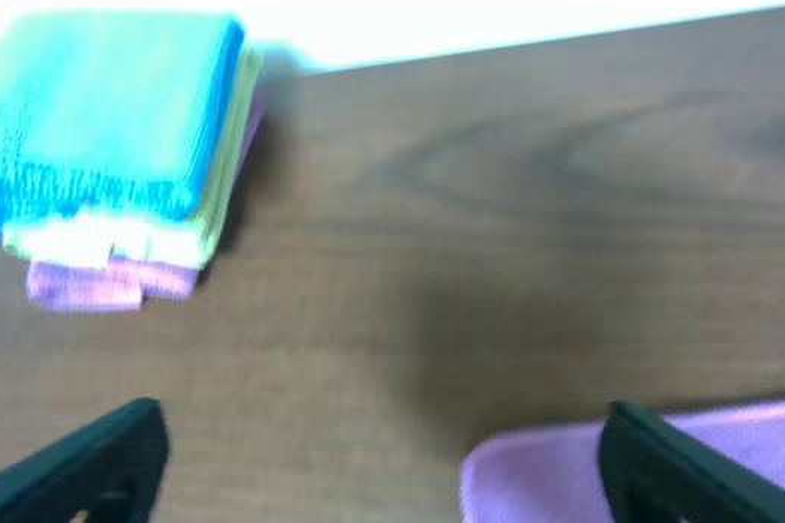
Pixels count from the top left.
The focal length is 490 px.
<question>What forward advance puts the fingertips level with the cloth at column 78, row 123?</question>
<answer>About 7.2 in, forward only.</answer>
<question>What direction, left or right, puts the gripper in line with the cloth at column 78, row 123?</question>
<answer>Left, I think.</answer>
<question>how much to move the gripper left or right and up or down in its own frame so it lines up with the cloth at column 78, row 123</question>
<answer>Move 6.1 in left and 0.9 in up.</answer>
